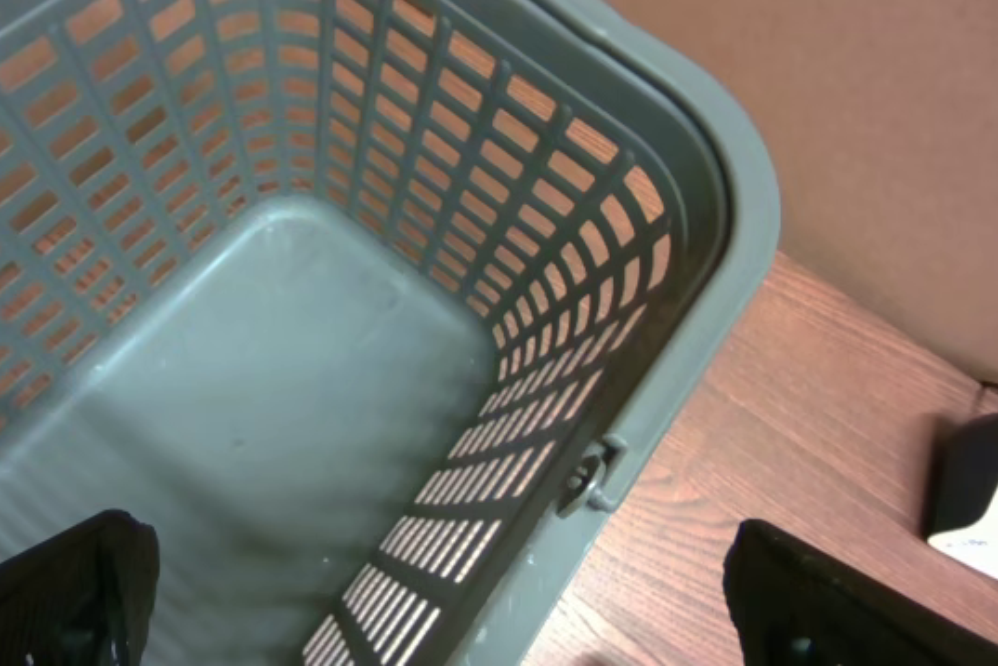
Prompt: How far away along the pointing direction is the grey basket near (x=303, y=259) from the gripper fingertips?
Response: 376 mm.

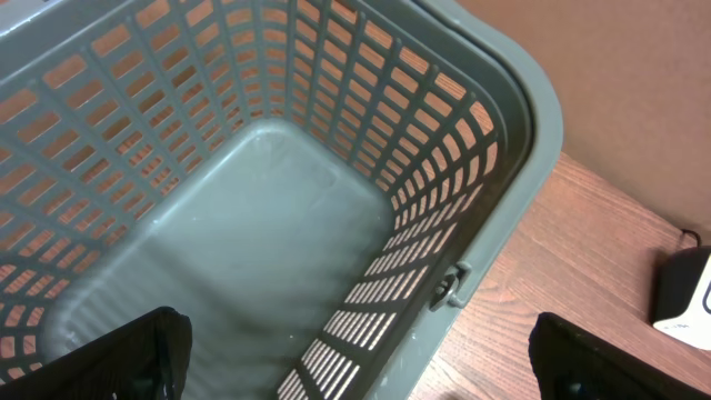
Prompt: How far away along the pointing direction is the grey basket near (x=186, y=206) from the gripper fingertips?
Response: 308 mm.

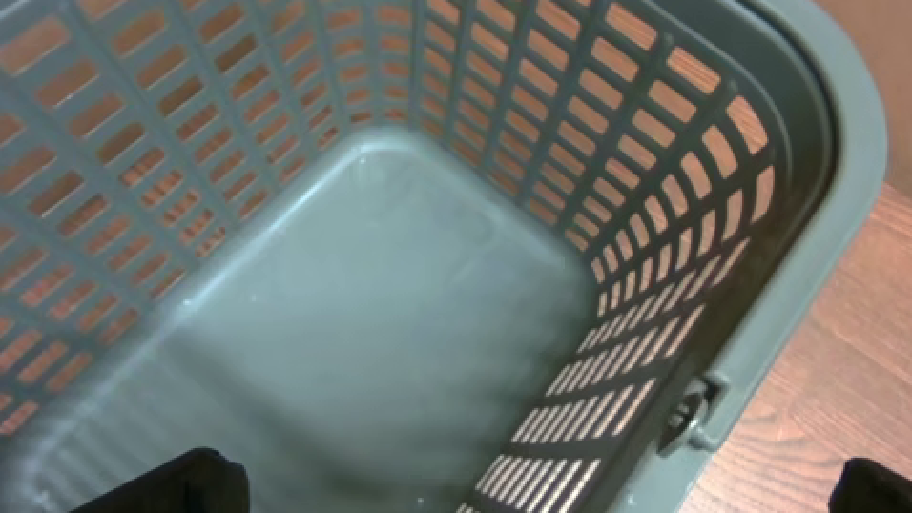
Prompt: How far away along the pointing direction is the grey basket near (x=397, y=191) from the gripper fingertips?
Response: 376 mm.

